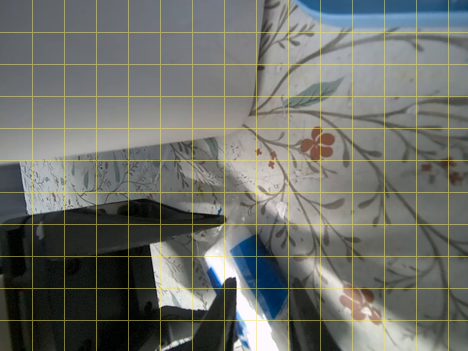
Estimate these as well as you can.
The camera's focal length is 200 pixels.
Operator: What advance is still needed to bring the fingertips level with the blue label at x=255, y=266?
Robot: About 0.013 m along the axis.
